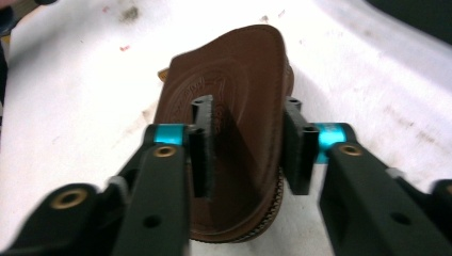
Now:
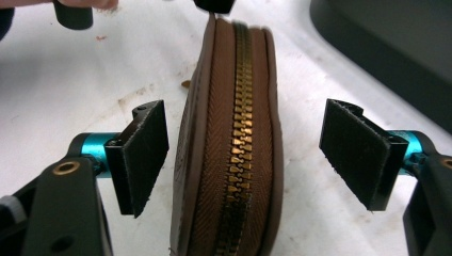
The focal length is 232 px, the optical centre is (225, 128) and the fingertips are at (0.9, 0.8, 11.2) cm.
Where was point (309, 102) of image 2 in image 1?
[359, 91]
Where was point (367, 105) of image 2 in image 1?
[444, 84]
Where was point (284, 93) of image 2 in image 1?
[324, 83]
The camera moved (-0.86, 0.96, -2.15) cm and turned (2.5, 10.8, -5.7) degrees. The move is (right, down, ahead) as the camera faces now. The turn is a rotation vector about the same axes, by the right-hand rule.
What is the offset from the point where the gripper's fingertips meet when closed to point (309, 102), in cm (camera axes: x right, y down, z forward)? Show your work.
Match in image 1: (359, 91)
Lens distortion: small
Without the rotation = (359, 91) rotated by (-2.5, -10.8, 5.7) degrees = (308, 114)
Shift in y = 114 - 102 = 12 px
Pixels from centre = 114 - 128 = -14 px
Depth = (focal length * move down - pixels from centre * move ahead) / shift = (232 * 0.96 - (-14) * (-2.15)) / 12 = (222.72 - 30.1) / 12 = 192.62 / 12 = 16.1 cm
Right of the camera = (x - centre x) * depth / focal length = (309 - 225) * 16.1 / 232 = 5.8 cm
Down from the camera = (y - centre y) * depth / focal length = (102 - 128) * 16.1 / 232 = -1.8 cm
From the fingertips = (right, down, depth) - fingertips = (5.8, -1.8, 16.1) - (0.9, 0.8, 11.2) = (4.9, -2.6, 4.9) cm
Would closing now pinch that exact spot? no
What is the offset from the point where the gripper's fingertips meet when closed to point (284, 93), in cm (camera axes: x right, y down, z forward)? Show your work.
Match in image 1: (324, 83)
Lens distortion: small
Without the rotation = (324, 83) rotated by (-2.5, -10.8, 5.7) degrees = (278, 103)
Shift in y = 103 - 93 = 10 px
Pixels from centre = 103 - 128 = -25 px
Depth = (focal length * move down - pixels from centre * move ahead) / shift = (232 * 0.96 - (-25) * (-2.15)) / 10 = (222.72 - 53.75) / 10 = 168.97 / 10 = 16.9 cm
Right of the camera = (x - centre x) * depth / focal length = (284 - 225) * 16.9 / 232 = 4.3 cm
Down from the camera = (y - centre y) * depth / focal length = (93 - 128) * 16.9 / 232 = -2.5 cm
From the fingertips = (right, down, depth) - fingertips = (4.3, -2.5, 16.9) - (0.9, 0.8, 11.2) = (3.4, -3.3, 5.7) cm
Would closing now pinch that exact spot? no
